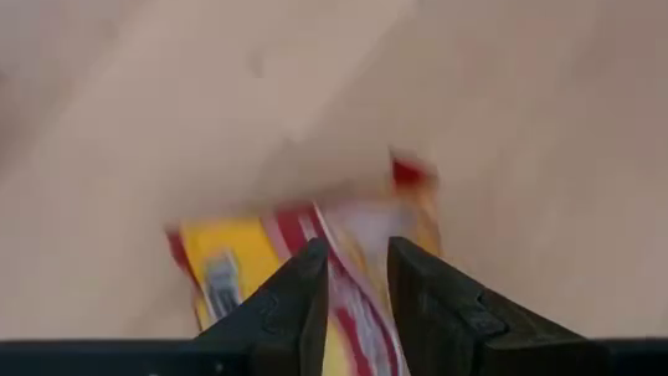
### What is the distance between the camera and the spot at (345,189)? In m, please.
About 0.182m.

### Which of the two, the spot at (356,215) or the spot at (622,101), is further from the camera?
The spot at (622,101).

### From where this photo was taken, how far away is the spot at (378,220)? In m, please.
Estimated at 0.151m.

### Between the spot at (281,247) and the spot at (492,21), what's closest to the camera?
Looks like the spot at (281,247).

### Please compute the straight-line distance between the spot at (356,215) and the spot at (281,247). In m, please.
My estimate is 0.030m.

